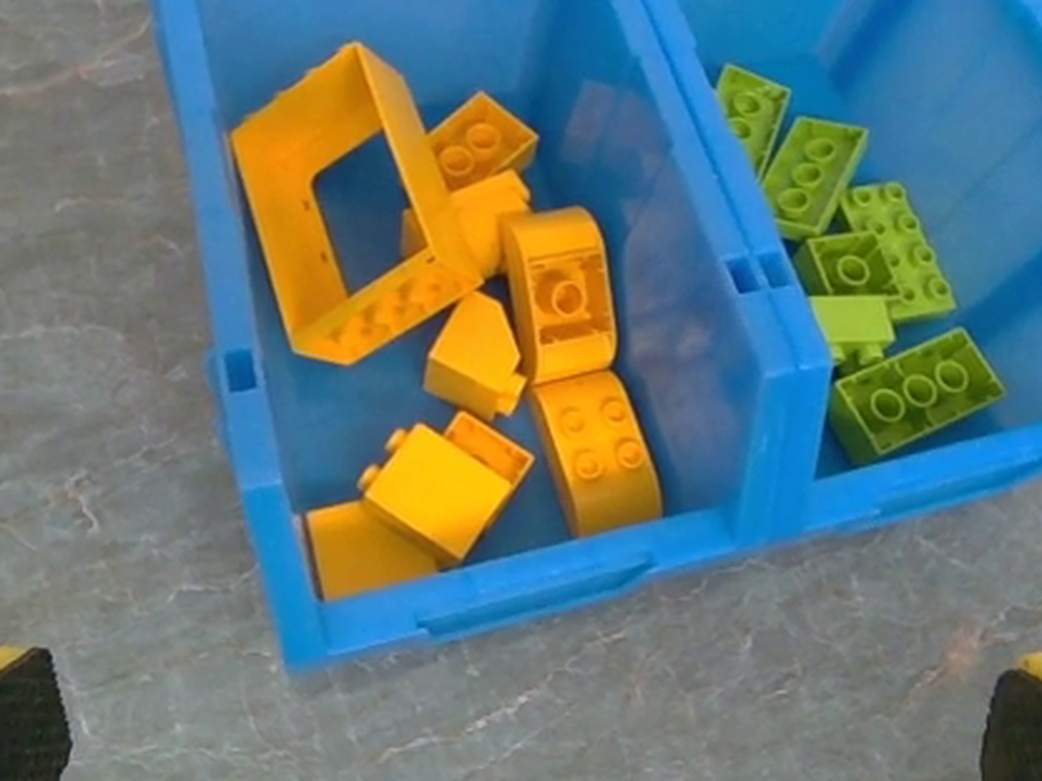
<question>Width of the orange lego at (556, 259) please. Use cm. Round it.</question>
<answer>4 centimeters</answer>
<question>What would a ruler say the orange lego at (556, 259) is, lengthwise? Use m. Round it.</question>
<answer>0.06 meters</answer>
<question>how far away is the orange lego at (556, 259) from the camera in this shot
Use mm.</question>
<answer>355 millimeters</answer>
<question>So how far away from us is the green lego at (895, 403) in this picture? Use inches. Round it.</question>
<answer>15 inches</answer>
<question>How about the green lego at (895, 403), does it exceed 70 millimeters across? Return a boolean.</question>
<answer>false</answer>
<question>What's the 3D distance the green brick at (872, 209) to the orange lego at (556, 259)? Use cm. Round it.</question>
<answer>16 centimeters</answer>
